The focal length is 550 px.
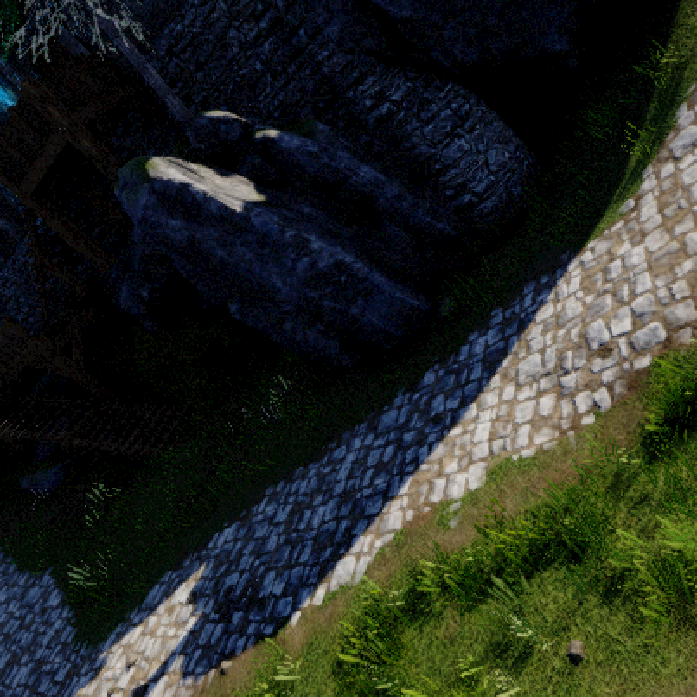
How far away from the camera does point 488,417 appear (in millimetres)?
8147

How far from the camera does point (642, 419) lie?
6325 millimetres

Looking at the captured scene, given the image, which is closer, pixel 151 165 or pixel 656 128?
pixel 656 128

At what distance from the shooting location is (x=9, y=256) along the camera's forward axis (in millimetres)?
20856

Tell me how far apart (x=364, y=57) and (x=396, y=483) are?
8373 millimetres

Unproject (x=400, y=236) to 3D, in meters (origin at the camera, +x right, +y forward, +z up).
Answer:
(1.10, 11.94, 2.49)

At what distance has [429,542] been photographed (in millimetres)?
7317

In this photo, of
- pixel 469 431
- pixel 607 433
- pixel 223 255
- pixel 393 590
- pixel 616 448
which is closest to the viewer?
pixel 616 448

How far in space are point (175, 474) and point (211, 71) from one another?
10234 millimetres

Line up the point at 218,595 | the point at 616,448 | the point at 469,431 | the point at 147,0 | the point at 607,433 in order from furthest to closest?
the point at 147,0, the point at 218,595, the point at 469,431, the point at 607,433, the point at 616,448

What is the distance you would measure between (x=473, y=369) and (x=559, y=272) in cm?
209

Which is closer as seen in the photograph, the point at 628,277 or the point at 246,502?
the point at 628,277

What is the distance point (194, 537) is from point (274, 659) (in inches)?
186

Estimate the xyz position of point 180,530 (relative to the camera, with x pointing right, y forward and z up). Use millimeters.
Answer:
(-3787, 12587, -4013)

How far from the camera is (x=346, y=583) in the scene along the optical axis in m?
7.84

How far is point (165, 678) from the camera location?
9.20 metres

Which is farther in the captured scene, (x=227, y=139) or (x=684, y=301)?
(x=227, y=139)

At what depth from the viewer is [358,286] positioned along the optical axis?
429 inches

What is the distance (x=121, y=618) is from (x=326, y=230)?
354 inches

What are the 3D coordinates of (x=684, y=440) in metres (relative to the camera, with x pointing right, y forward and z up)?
(3.38, 5.86, -0.90)

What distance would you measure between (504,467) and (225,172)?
304 inches

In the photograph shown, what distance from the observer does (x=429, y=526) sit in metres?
7.50

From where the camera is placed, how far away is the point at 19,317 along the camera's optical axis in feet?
73.1
